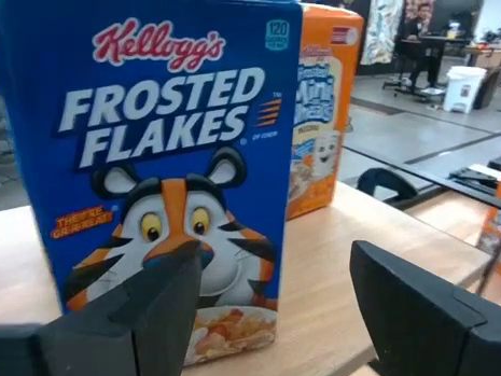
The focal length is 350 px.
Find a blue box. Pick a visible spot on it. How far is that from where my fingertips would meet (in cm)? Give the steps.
Where the fingertips would meet: at (281, 257), depth ~ 11.0 cm
Blue box: at (161, 171), depth ~ 8.9 cm
Ahead = object depth - fingertip depth = 8.9 - 11.0 = -2.1 cm
Right of the fingertips ~ -3.3 cm
Down from the fingertips ~ -2.5 cm
Total distance = sqrt(ahead**2 + right**2 + down**2) = sqrt((-2.1)**2 + (-3.3)**2 + (-2.5)**2) = 4.6 cm
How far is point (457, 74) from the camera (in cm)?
481.7
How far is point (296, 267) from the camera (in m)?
0.182
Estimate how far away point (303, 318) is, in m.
0.151
